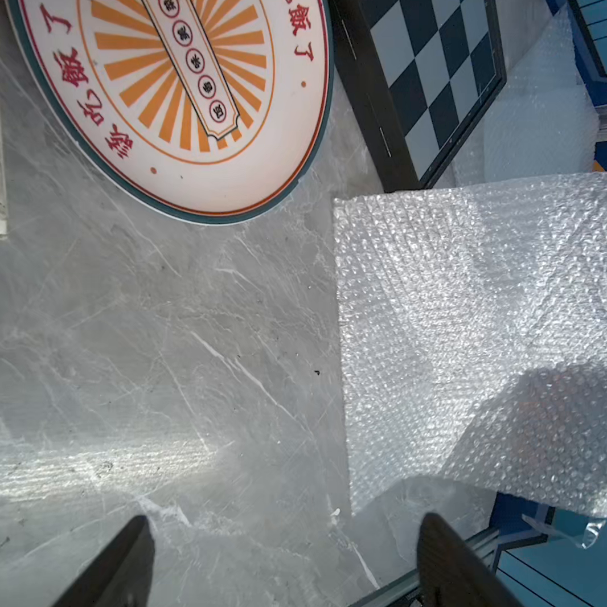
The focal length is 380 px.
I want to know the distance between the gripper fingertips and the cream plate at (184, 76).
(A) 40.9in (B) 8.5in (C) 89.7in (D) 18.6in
B
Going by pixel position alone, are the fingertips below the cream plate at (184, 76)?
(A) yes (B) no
A
